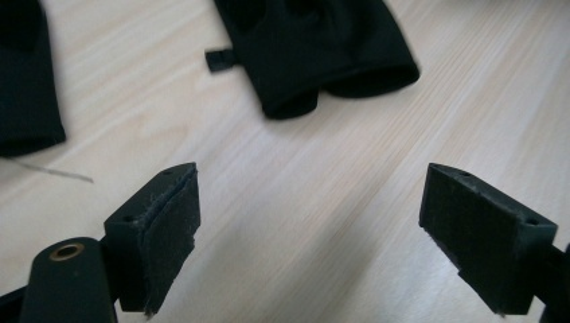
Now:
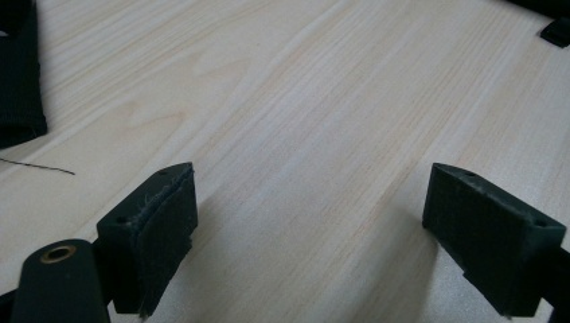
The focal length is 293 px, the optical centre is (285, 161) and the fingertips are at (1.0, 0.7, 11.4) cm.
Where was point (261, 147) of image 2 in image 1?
[255, 162]
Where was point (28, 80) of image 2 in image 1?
[47, 92]
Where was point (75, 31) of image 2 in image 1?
[85, 42]
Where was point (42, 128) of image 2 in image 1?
[61, 137]
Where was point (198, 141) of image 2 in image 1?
[201, 154]
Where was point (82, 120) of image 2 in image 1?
[97, 131]
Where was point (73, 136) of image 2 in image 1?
[89, 146]
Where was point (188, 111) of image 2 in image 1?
[192, 124]
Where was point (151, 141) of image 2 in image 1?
[160, 153]
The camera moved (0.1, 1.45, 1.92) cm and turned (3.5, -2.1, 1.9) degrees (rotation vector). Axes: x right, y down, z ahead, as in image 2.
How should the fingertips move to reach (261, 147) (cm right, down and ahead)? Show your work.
Match in image 1: (255, 162)
Lens distortion: small
Corrected for the turn = (255, 162) rotated by (-3.5, 2.1, -1.9) degrees = (266, 181)
Shift in y = 181 − 147 = 34 px
Pixels from centre = 181 − 161 = 20 px
Depth = (focal length × move down − pixels from centre × move ahead) ÷ shift = (293 × 1.45 − 20 × 1.92) ÷ 34 = (424.85 − 38.4) ÷ 34 = 386.45 ÷ 34 = 11.4 cm
Right of the camera = (x − centre x) × depth ÷ focal length = (261 − 285) × 11.4 ÷ 293 = -0.9 cm
Down from the camera = (y − centre y) × depth ÷ focal length = (147 − 161) × 11.4 ÷ 293 = -0.5 cm
From the fingertips = (right, down, depth) − fingertips = (-0.9, -0.5, 11.4) − (1.0, 0.7, 11.4) = (-1.9, -1.2, 0.0) cm
Would the fingertips close on that exact spot? maybe
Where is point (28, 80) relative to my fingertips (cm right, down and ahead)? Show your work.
Match in image 1: (47, 92)
Lens distortion: small
Corrected for the turn = (47, 92) rotated by (-3.5, 2.1, -1.9) degrees = (65, 120)
Shift in y = 120 − 80 = 40 px
Pixels from centre = 120 − 161 = -41 px
Depth = (focal length × move down − pixels from centre × move ahead) ÷ shift = (293 × 1.45 − (-41) × 1.92) ÷ 40 = (424.85 − (-78.72)) ÷ 40 = 503.57 ÷ 40 = 12.6 cm
Right of the camera ≈ -11.2 cm
Down from the camera ≈ -3.6 cm
From the fingertips = (right, down, depth) − fingertips = (-11.2, -3.6, 12.6) − (1.0, 0.7, 11.4) = (-12.2, -4.3, 1.2) cm
Would the fingertips close on that exact spot? no
